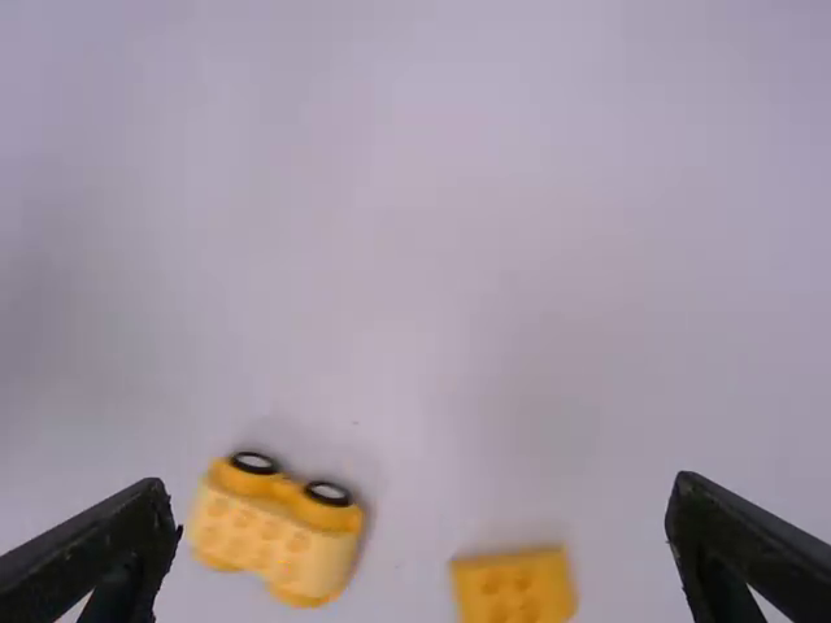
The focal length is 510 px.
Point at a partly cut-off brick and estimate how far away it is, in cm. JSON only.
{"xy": [516, 589], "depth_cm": 25.1}
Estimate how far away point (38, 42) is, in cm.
36.0
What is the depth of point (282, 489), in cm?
28.2
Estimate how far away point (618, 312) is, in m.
0.271
